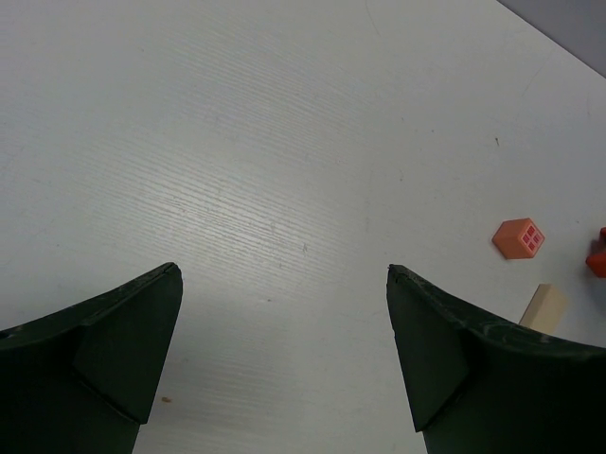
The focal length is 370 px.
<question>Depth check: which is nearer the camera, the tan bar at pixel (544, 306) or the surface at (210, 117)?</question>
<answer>That's the surface at (210, 117).</answer>
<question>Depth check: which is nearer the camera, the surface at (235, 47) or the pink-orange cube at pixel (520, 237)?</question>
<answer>That's the surface at (235, 47).</answer>
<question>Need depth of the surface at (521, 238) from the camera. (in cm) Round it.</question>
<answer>Maybe 36 centimeters.</answer>
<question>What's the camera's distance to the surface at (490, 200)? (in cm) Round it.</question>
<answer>Somewhere near 39 centimeters.</answer>
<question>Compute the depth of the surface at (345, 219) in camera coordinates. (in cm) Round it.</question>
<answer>Roughly 33 centimeters from the viewpoint.</answer>
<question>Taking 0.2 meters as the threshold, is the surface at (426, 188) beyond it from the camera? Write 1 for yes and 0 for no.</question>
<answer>1</answer>
